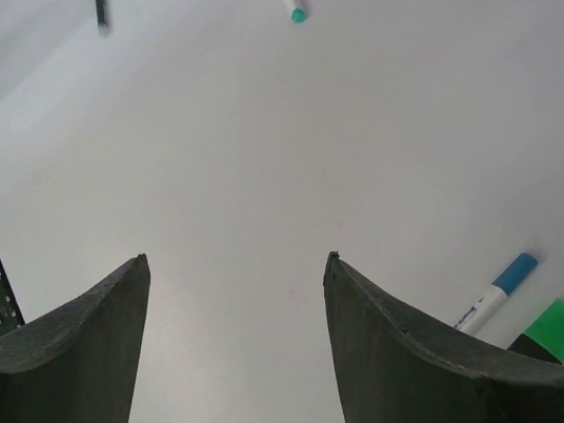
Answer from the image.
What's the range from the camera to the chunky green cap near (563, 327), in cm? 30cm
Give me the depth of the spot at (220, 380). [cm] 35cm
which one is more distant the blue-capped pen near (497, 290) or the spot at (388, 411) the blue-capped pen near (497, 290)
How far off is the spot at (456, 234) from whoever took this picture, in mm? 340mm
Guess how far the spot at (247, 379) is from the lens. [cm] 35cm
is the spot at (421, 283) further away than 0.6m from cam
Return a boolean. false
